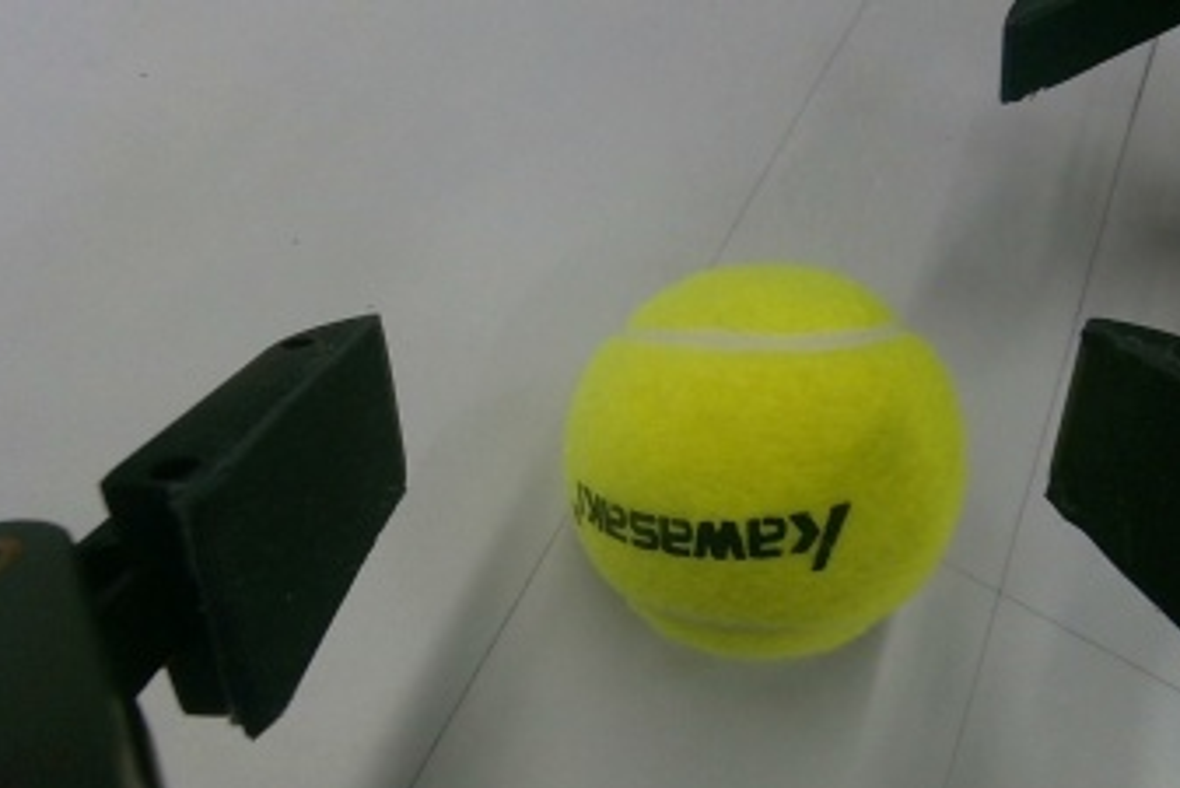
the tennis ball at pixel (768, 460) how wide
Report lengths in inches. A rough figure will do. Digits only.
2
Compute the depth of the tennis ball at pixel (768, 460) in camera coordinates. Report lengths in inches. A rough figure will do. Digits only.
4
